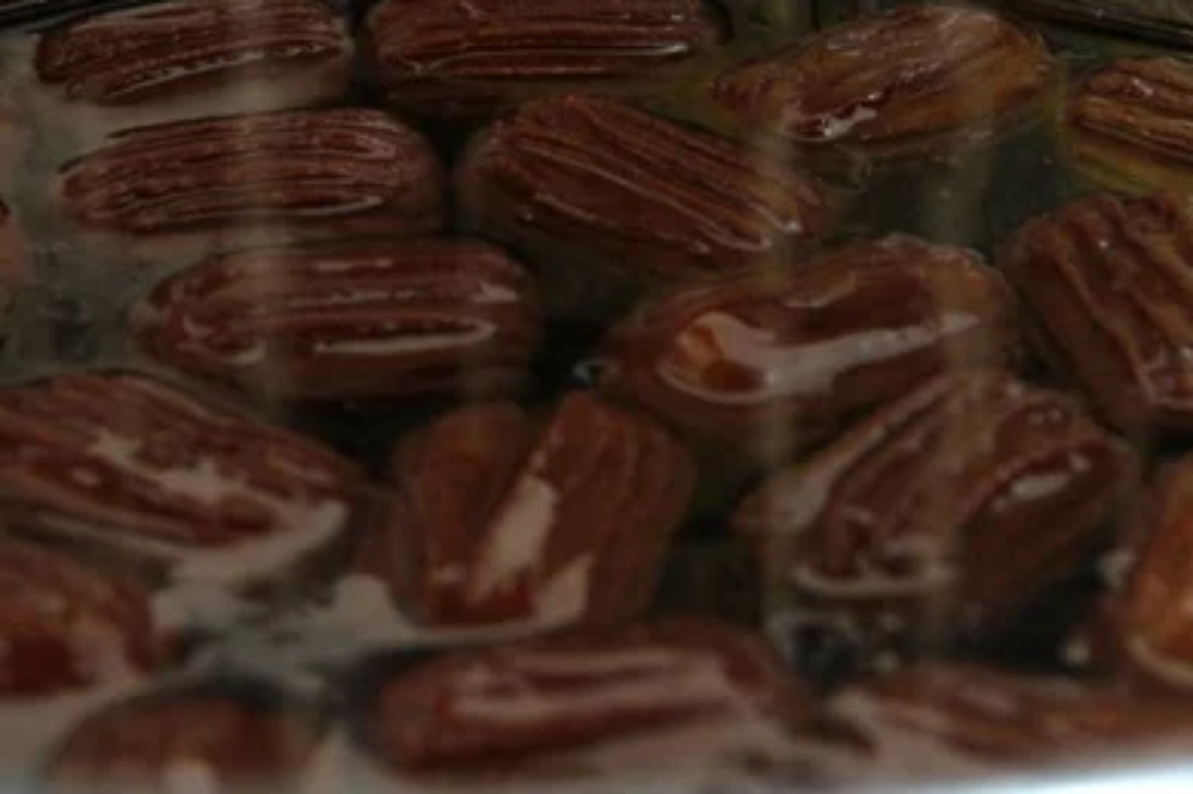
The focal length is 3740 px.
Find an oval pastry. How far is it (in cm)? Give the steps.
Pixel: (596, 706)
Edges: (372, 718), (808, 694)
Apparent size = √((808 − 372)² + (718 − 694)²) = 437 px
Real size ≈ 6.8 cm
Distance from the camera = focal length × real size ÷ apparent size = 3740 × 6.8 ÷ 437 = 58.2 cm
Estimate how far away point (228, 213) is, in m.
0.735
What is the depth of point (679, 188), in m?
0.732
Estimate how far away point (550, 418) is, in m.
0.669
